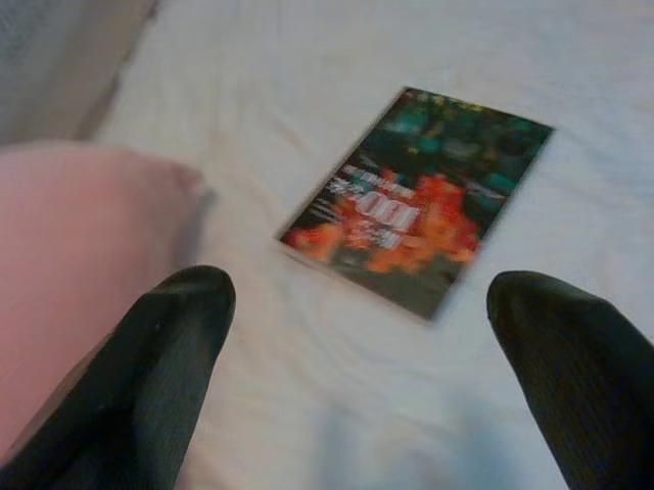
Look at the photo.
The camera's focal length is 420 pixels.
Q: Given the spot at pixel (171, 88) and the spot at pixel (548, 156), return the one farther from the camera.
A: The spot at pixel (171, 88) is farther.
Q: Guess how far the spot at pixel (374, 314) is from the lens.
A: 11.5 in.
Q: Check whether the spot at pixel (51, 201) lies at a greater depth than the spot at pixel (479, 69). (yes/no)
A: no
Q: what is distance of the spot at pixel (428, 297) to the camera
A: The spot at pixel (428, 297) sits about 11.2 in away.
